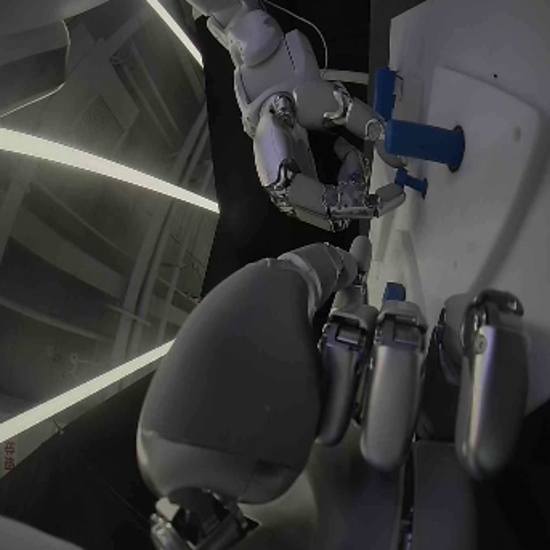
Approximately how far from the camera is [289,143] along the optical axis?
17.1cm

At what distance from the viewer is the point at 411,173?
16.9cm

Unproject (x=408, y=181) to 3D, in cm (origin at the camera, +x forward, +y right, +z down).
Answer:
(13.3, 9.4, -5.4)

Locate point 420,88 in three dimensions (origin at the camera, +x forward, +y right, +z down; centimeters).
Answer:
(13.8, 12.4, -13.2)

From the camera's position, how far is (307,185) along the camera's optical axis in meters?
0.165

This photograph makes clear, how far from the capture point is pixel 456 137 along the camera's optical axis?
7.8 cm

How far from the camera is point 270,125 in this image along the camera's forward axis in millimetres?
175

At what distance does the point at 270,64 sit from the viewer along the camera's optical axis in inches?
7.31

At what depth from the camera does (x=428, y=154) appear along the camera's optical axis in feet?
0.292

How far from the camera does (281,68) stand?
184mm

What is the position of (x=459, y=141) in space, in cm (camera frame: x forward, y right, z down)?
(7.7, 9.1, -5.5)

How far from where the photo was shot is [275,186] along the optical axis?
0.175 metres
